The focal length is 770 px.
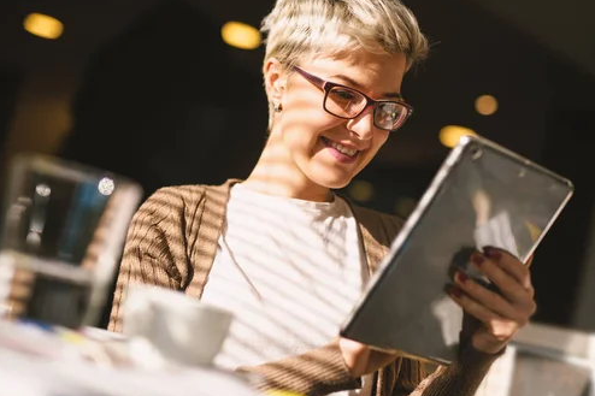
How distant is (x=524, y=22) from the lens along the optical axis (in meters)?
3.85

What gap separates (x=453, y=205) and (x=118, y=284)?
0.72 metres

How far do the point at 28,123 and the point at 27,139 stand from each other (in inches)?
2.1

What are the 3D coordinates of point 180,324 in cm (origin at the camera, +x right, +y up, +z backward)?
(-11, -12, -74)

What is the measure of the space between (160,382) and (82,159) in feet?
7.07

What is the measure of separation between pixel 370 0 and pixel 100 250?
0.97 metres

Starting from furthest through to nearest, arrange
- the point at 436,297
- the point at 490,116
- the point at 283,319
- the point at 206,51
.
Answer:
the point at 490,116, the point at 206,51, the point at 283,319, the point at 436,297

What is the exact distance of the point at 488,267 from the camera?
40.0 inches

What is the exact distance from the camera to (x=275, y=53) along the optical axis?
164 centimetres

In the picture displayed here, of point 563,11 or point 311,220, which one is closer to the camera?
point 311,220

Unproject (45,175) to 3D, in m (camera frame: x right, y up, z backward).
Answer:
(-0.23, 0.02, -0.72)

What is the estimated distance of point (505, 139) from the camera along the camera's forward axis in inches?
147

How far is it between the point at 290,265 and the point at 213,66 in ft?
4.50

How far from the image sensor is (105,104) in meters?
2.67

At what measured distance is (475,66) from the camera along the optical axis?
3.44 metres

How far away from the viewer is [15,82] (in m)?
2.69

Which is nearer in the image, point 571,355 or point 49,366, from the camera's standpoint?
point 49,366

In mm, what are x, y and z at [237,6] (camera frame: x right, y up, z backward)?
(-220, 708, -2854)

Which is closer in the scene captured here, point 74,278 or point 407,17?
point 74,278

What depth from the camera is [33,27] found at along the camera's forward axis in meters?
2.72

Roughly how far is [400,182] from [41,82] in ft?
4.57

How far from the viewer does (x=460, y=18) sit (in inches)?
133

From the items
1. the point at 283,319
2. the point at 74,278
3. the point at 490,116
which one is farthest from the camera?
the point at 490,116
